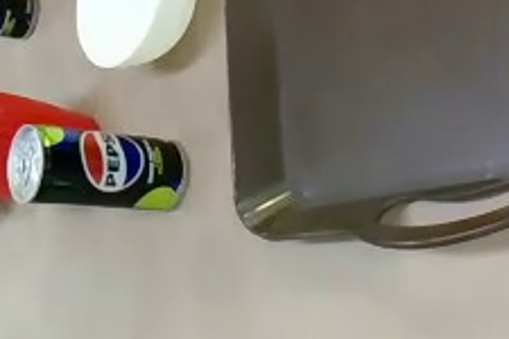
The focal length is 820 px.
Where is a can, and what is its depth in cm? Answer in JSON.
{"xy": [55, 166], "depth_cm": 50.8}
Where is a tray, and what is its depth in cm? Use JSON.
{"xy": [462, 10], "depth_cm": 37.4}
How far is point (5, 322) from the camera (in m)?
0.82
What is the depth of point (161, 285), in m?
0.60
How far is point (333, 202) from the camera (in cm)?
45.4
